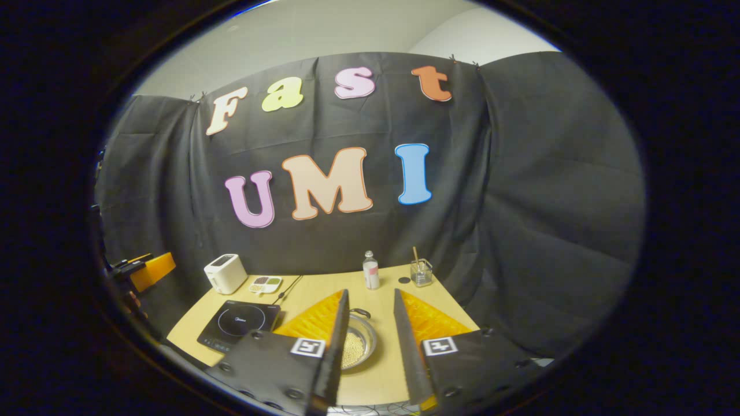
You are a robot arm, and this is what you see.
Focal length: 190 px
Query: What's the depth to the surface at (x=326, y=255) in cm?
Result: 85.5
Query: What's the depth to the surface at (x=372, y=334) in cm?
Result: 39.4
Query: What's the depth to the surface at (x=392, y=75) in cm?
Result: 69.3
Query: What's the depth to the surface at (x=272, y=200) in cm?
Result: 76.2
